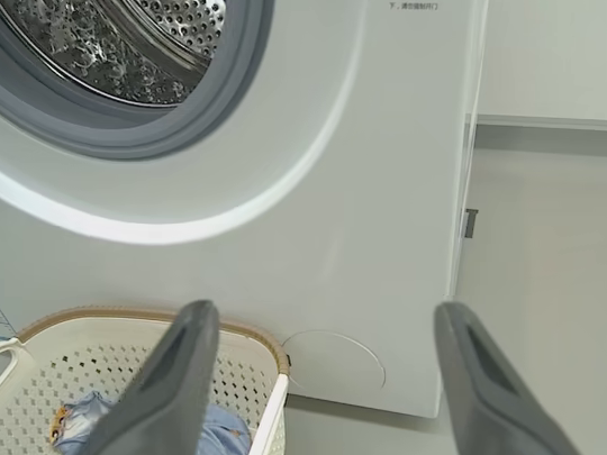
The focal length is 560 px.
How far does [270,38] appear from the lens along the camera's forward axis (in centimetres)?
37.1

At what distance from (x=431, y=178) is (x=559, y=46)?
2.045 ft

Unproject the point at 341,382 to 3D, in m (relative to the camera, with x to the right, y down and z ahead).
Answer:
(0.036, 0.152, 0.533)

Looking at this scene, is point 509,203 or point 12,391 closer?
point 12,391

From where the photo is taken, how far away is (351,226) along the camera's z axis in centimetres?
41.8

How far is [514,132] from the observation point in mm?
1080

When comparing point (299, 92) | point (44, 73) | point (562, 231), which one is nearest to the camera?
point (299, 92)

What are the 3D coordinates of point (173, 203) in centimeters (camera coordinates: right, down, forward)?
(-11.2, -2.0, 47.4)

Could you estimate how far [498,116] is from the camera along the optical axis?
0.948 m

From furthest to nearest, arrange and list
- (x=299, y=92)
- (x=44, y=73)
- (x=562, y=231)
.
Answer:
(x=562, y=231) > (x=44, y=73) > (x=299, y=92)

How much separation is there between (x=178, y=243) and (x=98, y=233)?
0.262 feet

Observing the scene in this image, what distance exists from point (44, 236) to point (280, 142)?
10.31 inches

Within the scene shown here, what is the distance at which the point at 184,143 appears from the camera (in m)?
0.435

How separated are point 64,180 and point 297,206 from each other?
222 millimetres

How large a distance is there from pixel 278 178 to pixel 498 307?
40.2 cm

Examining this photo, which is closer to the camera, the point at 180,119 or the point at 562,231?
the point at 180,119

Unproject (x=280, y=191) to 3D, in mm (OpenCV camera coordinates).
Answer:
(-18, -27, 420)

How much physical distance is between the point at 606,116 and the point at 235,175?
731 mm

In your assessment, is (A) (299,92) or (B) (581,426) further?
(B) (581,426)

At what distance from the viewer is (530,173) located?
950mm

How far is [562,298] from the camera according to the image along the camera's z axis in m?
0.698

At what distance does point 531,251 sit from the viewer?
77.9cm

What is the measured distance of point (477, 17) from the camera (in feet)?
1.076
